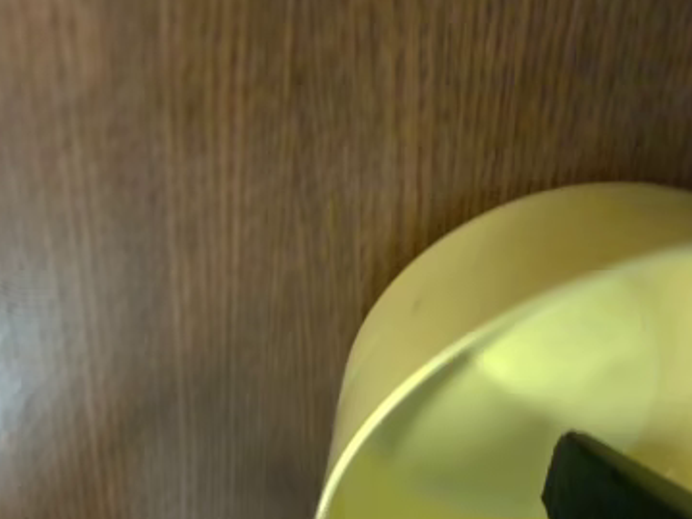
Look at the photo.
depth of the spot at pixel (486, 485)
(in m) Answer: 0.173
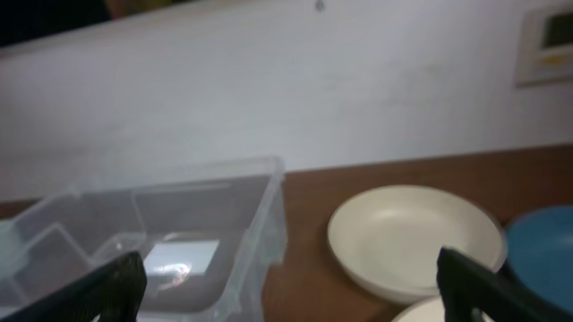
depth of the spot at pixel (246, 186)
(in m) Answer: 0.470
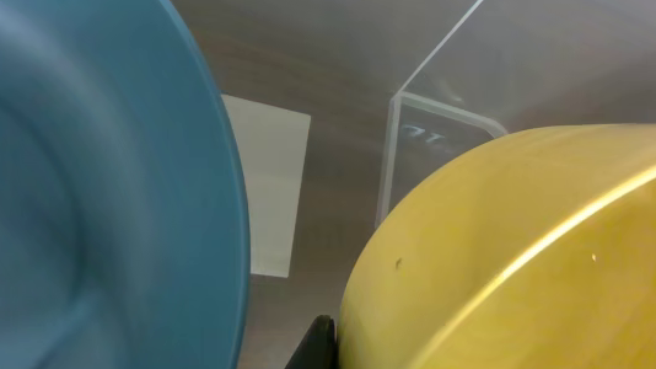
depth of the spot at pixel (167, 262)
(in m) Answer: 0.109
